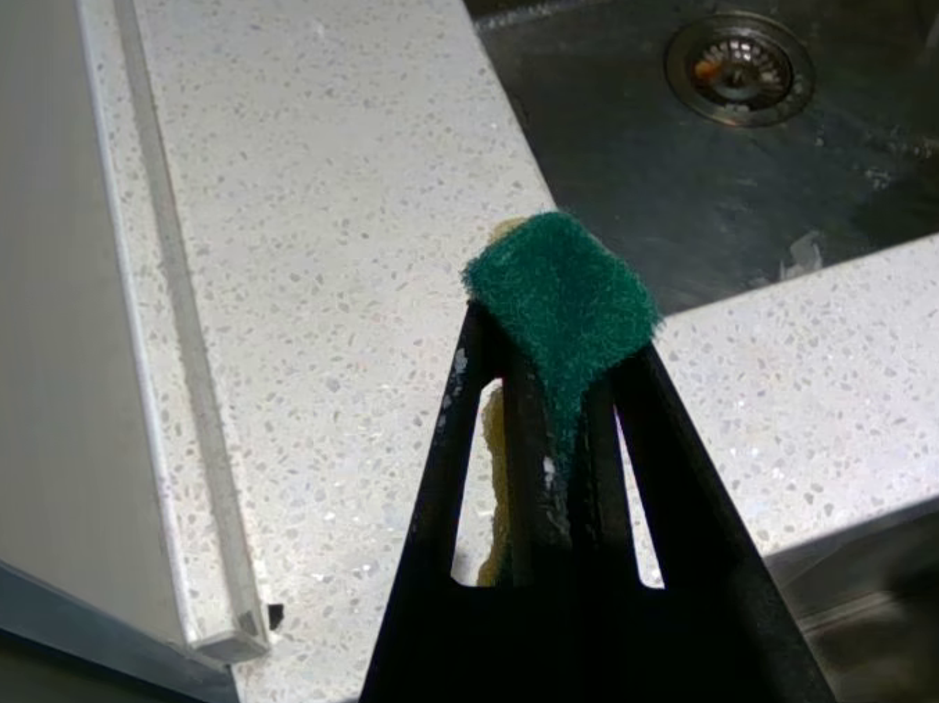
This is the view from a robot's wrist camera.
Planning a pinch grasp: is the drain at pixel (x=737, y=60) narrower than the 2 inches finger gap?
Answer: no
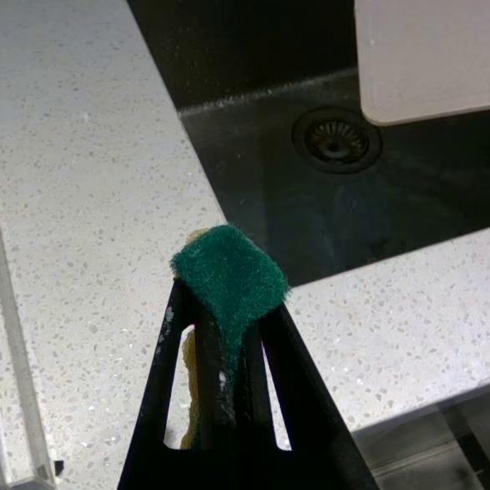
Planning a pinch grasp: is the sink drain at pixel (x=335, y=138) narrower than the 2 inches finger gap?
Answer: no
